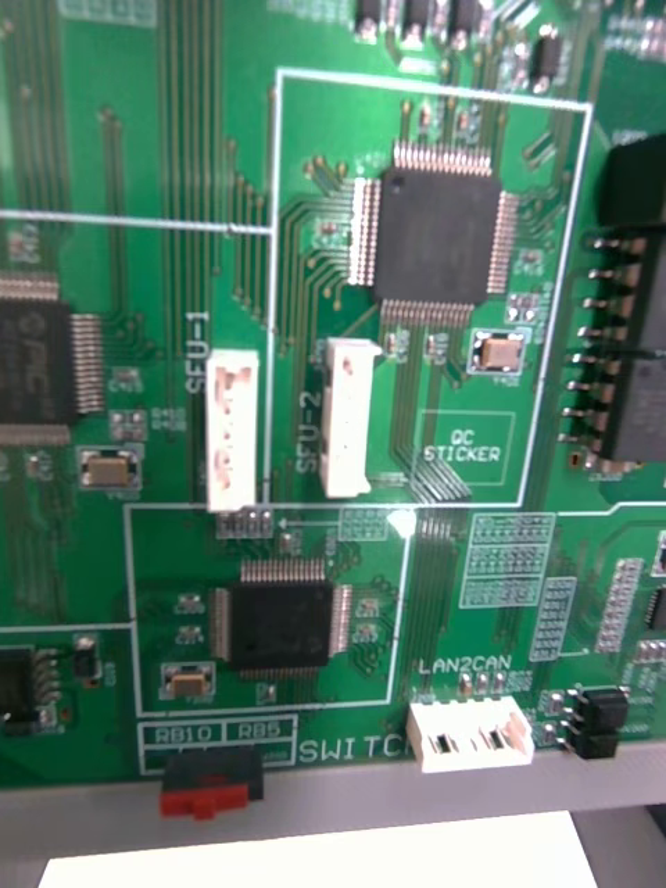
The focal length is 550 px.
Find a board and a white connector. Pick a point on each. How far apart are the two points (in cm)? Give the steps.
Board: pixel (158, 201), depth: about 4.2 cm
White connector: pixel (472, 736), depth: about 6.0 cm
Gap in the image plane: about 5.9 cm
Depth gap = 6.0 - 4.2 = 1.8 cm
Straight-line distance = sqrt(gap in the image plane^2 + depth gap^2) = sqrt(5.9^2 + 1.8^2) = 6.2 cm
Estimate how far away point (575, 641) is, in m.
0.061
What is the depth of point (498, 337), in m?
0.049
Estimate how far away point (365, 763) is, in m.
0.063
